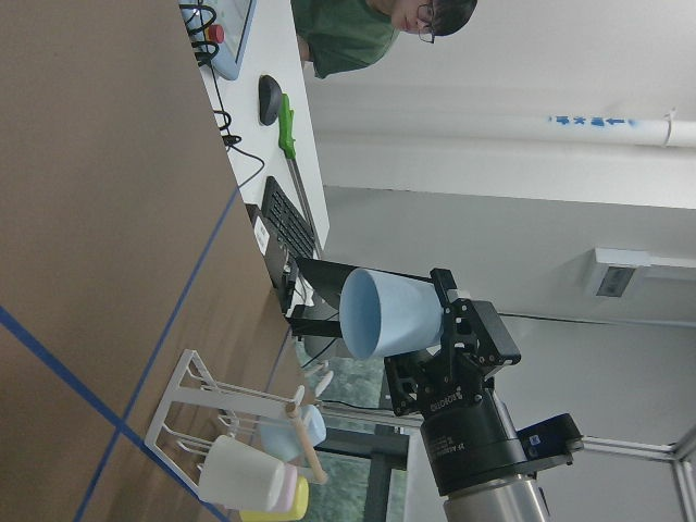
The depth of the spot at column 308, row 207 is 4.3 feet.
The camera's distance to the spot at column 592, row 112 comes out to 7.7 feet.
The depth of the spot at column 431, row 81 is 8.8 feet.
Of the spot at column 227, row 116 and the spot at column 63, row 139, the more remote from the camera is the spot at column 227, row 116.
The range from the camera to the spot at column 430, row 216 is 8.1 feet.
By my estimate, the spot at column 511, row 251 is 8.4 feet from the camera.
